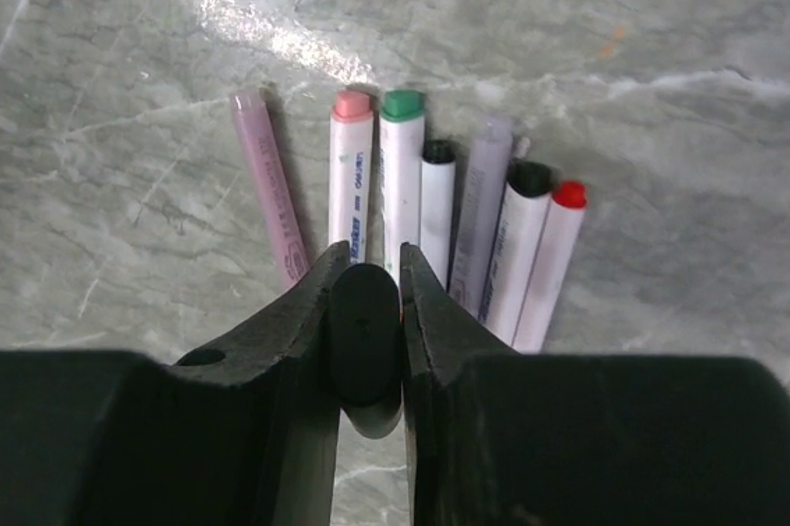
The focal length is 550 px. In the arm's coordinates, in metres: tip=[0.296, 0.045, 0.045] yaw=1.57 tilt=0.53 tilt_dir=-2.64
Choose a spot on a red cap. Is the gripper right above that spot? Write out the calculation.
Red cap: pixel (570, 192)
Spot straight below the gripper: (398, 218)
Gap right in the picture ≈ 0.049 m
Gap up in the picture ≈ 0.013 m
Picture right, in the arm's axes = (cos(yaw), sin(yaw)) = (cos(1.57), sin(1.57)) = (0.001, 1.000)
Picture up, in the arm's axes = (-sin(yaw), cos(yaw)) = (-1.000, 0.001)
Move = gap right × picture right + gap up × picture up = 0.049 × (0.001, 1.000) + 0.013 × (-1.000, 0.001) = (-0.013, 0.049) m
Goal = tip + move = (0.296, 0.045) + (-0.013, 0.049) = (0.283, 0.094) m
Length of the move = √((-0.013)² + 0.049²) = 0.051 m
Lined up (within 0.02 m)? 0.051 ≥ 0.02, so no
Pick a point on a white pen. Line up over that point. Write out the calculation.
White pen: pixel (350, 116)
Spot straight below the gripper: (398, 218)
Gap right in the picture ≈ -0.015 m
Gap up in the picture ≈ 0.031 m
Picture right, in the arm's axes = (cos(yaw), sin(yaw)) = (cos(1.57), sin(1.57)) = (0.001, 1.000)
Picture up, in the arm's axes = (-sin(yaw), cos(yaw)) = (-1.000, 0.001)
Move = gap right × picture right + gap up × picture up = -0.015 × (0.001, 1.000) + 0.031 × (-1.000, 0.001) = (-0.031, -0.015) m
Goal = tip + move = (0.296, 0.045) + (-0.031, -0.015) = (0.265, 0.030) m
Length of the move = √((-0.031)² + (-0.015)²) = 0.034 m
Lined up before moving (within 0.02 m)? 0.034 ≥ 0.02, so no
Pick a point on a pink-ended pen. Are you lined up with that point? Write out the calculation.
Pink-ended pen: pixel (248, 107)
Spot straight below the gripper: (398, 218)
Gap right in the picture ≈ -0.050 m
Gap up in the picture ≈ 0.031 m
Picture right, in the arm's axes = (cos(yaw), sin(yaw)) = (cos(1.57), sin(1.57)) = (0.001, 1.000)
Picture up, in the arm's axes = (-sin(yaw), cos(yaw)) = (-1.000, 0.001)
Move = gap right × picture right + gap up × picture up = -0.050 × (0.001, 1.000) + 0.031 × (-1.000, 0.001) = (-0.031, -0.050) m
Goal = tip + move = (0.296, 0.045) + (-0.031, -0.050) = (0.265, -0.005) m
Length of the move = √((-0.031)² + (-0.050)²) = 0.059 m
Lined up (within 0.02 m)? 0.059 ≥ 0.02, so no
